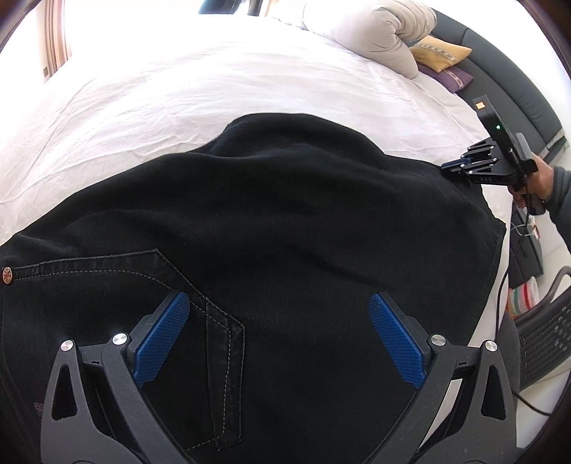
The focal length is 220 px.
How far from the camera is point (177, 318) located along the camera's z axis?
101 millimetres

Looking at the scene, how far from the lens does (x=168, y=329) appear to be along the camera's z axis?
8.8cm

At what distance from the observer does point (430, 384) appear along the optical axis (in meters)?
0.04

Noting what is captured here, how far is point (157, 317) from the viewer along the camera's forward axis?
0.08 meters

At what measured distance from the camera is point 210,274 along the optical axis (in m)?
0.14

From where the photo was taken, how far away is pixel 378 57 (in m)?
0.64

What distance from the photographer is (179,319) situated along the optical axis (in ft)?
0.34

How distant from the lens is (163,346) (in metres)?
0.08
